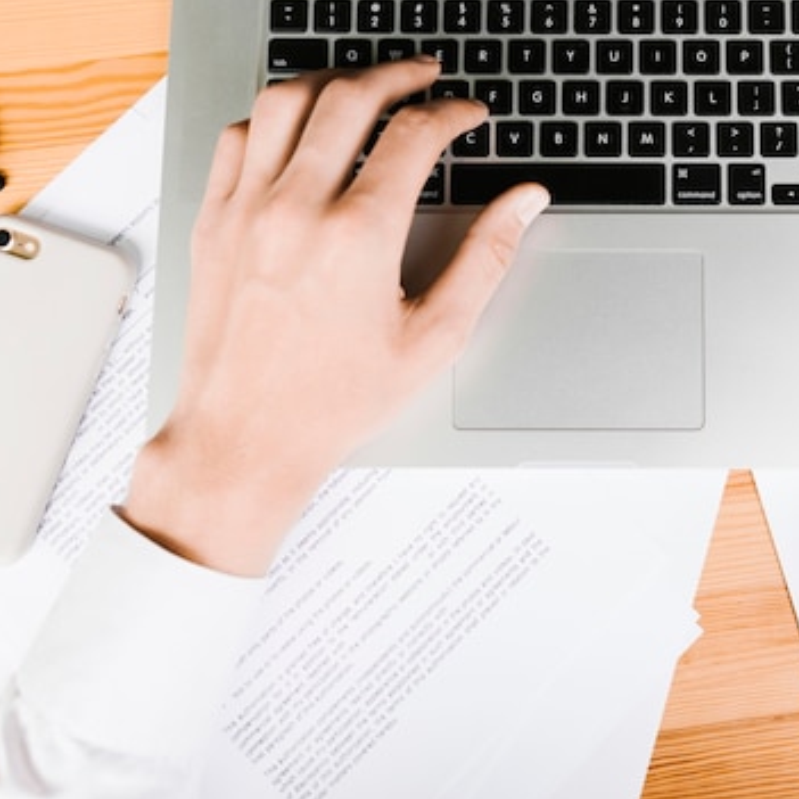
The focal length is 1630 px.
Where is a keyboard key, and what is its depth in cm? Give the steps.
Pixel: (563, 183)
Edge pixels: (449, 180), (663, 185)
Size in pixels = √((663 - 449)² + (185 - 180)²) = 214 px
Real size ≈ 9.0 cm
Distance = focal length × real size / size in pixels = 1630 × 9.0 / 214 = 68.6 cm
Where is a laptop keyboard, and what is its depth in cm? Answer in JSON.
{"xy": [629, 78], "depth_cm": 68.3}
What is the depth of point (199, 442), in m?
0.64
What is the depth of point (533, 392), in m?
0.68
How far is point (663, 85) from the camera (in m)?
0.68
